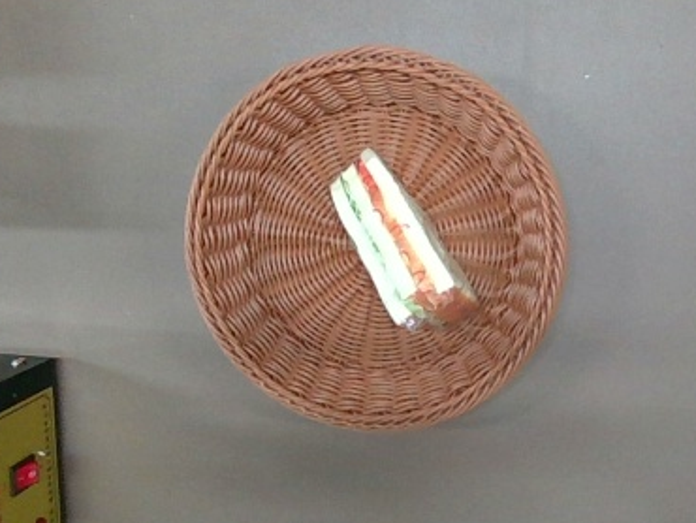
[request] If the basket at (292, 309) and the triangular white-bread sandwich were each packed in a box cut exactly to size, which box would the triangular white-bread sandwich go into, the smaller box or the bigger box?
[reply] The smaller box.
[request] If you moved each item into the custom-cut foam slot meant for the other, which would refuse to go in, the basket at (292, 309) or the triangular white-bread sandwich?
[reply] The basket.
